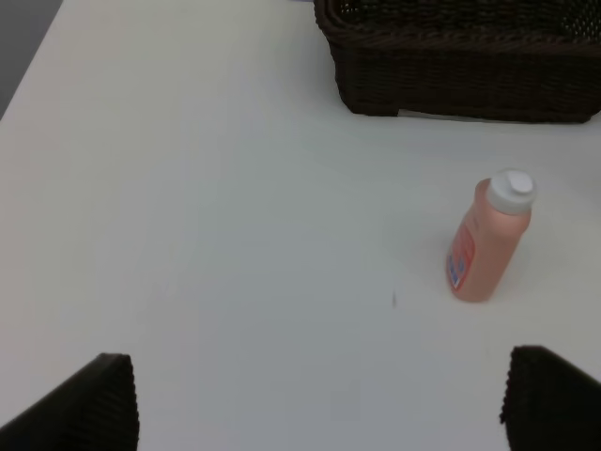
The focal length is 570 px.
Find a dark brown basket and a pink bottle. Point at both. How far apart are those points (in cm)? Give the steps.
Dark brown basket: at (501, 60), depth: about 45.6 cm
Pink bottle: at (493, 225), depth: about 34.2 cm
Offset in the image plane: about 13.9 cm
Depth offset = 45.6 - 34.2 = 11.4 cm
Total distance = sqrt(offset in the image plane^2 + depth offset^2) = sqrt(13.9^2 + 11.4^2) = 18.0 cm
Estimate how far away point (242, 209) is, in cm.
46.3
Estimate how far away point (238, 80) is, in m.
0.562
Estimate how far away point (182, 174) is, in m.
0.485
